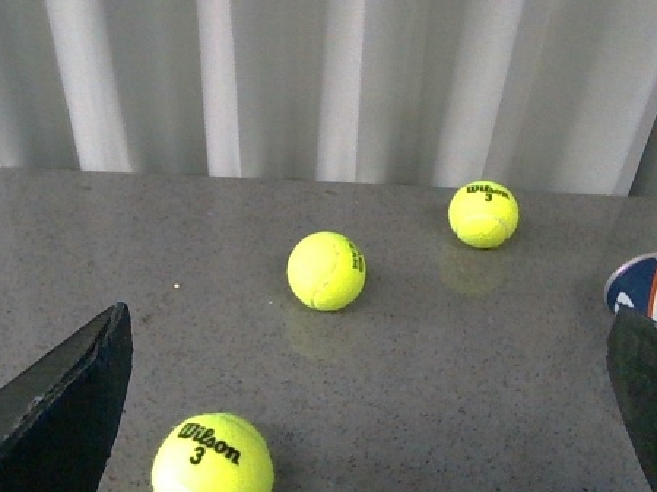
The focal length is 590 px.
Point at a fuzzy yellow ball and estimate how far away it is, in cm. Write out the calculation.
Location: (213, 467)
Opposite edges: (152, 478), (273, 478)
Apparent size = 273 − 152 = 121 px
True size ≈ 6.6 cm
Depth = focal length × true size / apparent size = 590 × 6.6 / 121 = 32.2 cm
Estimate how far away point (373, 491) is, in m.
0.36
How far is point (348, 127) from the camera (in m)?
0.67
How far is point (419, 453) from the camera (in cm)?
38.7
